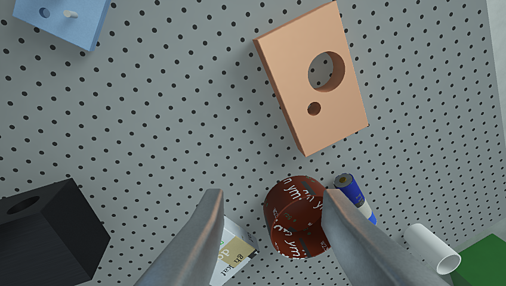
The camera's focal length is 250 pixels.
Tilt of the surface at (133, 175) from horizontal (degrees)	0°
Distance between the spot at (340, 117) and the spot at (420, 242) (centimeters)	20 cm
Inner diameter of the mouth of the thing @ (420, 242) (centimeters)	3 cm
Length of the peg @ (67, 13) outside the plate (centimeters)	1 cm
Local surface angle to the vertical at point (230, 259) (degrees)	90°
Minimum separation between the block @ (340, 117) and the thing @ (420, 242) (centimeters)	17 cm
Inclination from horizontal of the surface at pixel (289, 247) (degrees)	88°
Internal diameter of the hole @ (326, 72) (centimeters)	3 cm
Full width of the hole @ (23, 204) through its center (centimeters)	2 cm
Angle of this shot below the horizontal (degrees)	66°
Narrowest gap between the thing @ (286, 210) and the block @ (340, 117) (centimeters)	3 cm
